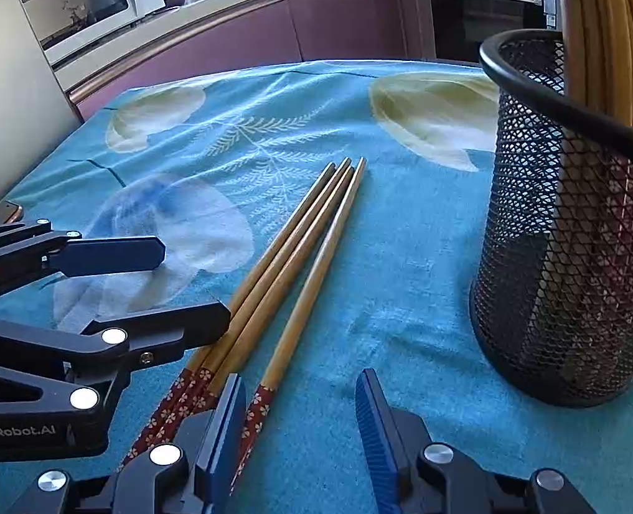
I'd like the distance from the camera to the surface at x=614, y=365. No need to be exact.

Approximately 9 cm.

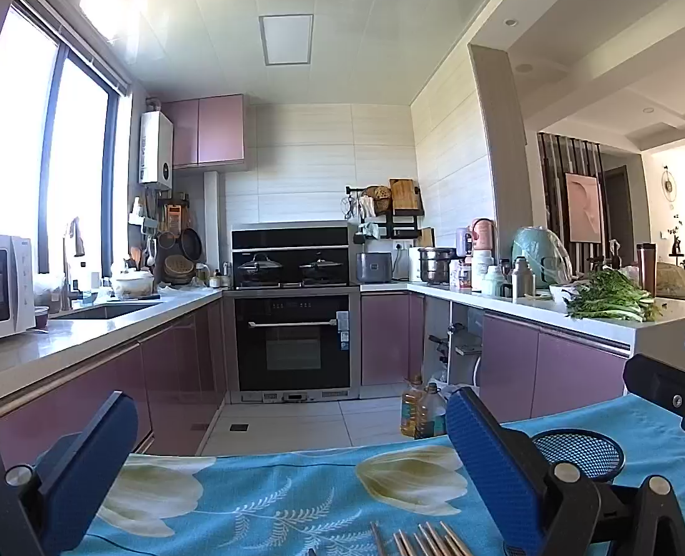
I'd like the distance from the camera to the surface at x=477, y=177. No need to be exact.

Approximately 207 cm.

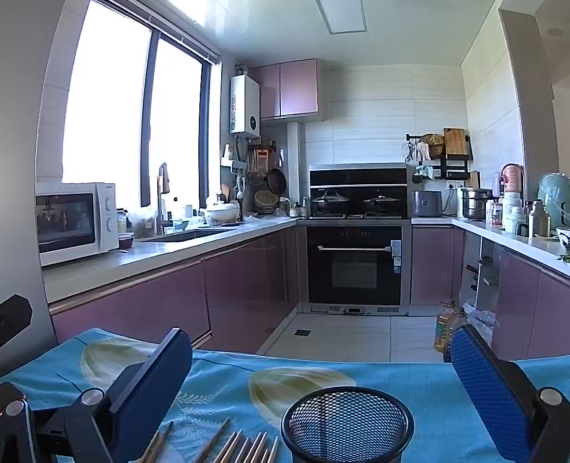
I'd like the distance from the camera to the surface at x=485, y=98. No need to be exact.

Approximately 195 cm.

